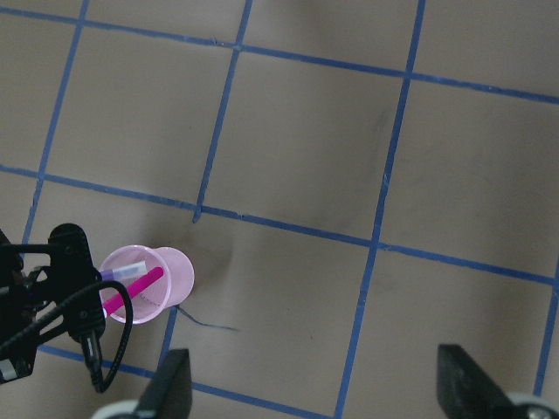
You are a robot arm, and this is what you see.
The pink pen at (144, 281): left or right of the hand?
Left.
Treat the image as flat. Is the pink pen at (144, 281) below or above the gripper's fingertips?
Above.
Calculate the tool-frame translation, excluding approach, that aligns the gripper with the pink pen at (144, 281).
7.0 inches left; 2.3 inches down.
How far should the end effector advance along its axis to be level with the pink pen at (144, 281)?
Roughly 12.7 inches.
